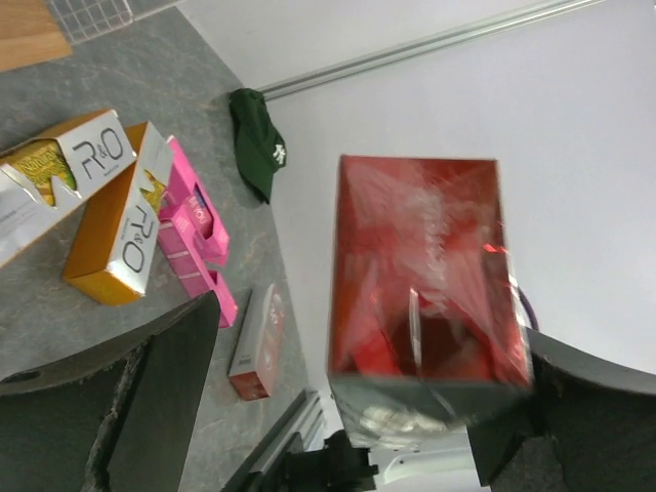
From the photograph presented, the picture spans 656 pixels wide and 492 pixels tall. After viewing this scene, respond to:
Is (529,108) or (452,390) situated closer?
(452,390)

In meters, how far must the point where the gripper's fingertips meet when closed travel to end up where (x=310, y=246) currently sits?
0.792

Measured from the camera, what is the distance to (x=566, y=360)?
0.081m

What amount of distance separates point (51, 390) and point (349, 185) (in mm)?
67

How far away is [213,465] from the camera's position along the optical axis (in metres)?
0.453

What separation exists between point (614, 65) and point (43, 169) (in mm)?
1052

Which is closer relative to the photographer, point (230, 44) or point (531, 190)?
point (230, 44)

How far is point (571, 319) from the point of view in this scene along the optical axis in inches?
33.02

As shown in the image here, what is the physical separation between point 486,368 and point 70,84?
43.9 cm

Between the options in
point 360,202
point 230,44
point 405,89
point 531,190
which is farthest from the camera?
point 405,89

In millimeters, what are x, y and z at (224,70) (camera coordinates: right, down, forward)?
(-226, -369, 829)

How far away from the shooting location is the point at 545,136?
872 millimetres

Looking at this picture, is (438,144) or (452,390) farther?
(438,144)

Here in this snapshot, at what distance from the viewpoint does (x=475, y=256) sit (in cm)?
8.5

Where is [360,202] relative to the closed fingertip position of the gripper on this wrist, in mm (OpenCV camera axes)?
(8, -29, -60)

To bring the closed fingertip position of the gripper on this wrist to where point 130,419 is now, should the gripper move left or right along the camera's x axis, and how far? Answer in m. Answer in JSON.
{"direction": "left", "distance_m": 0.042}

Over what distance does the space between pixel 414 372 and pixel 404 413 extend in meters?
0.022

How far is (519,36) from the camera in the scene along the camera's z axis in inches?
35.33

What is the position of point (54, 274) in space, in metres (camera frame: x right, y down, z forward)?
(-0.214, 0.020, 0.305)

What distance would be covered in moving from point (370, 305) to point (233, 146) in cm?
74.8

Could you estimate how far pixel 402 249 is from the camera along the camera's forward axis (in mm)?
85

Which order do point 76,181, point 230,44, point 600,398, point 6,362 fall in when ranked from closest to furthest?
point 600,398
point 6,362
point 76,181
point 230,44

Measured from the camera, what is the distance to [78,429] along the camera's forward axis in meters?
0.068

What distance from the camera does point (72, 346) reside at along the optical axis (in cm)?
30.6

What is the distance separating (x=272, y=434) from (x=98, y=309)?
397mm

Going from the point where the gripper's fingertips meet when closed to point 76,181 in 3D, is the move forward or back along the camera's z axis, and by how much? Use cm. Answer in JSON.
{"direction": "forward", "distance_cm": 14.4}

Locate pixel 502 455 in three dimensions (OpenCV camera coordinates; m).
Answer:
(0.041, 0.051, 0.097)
